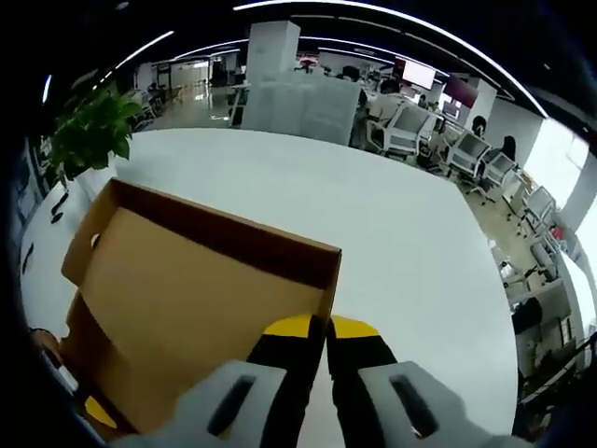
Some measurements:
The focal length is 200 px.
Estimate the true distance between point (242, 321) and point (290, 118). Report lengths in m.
0.760m
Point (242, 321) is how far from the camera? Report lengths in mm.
117mm
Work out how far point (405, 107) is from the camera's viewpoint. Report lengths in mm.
1514mm
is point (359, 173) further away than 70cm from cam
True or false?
false
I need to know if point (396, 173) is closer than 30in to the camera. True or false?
true
